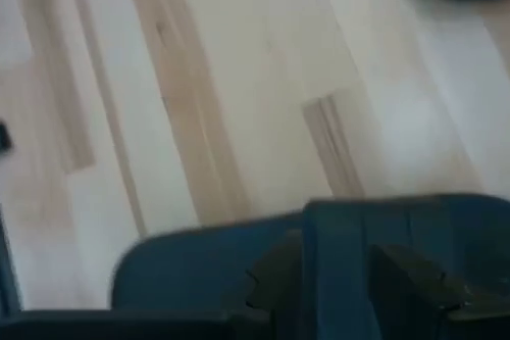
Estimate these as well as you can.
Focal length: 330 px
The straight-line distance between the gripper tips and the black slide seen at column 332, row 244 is 0.041 m.
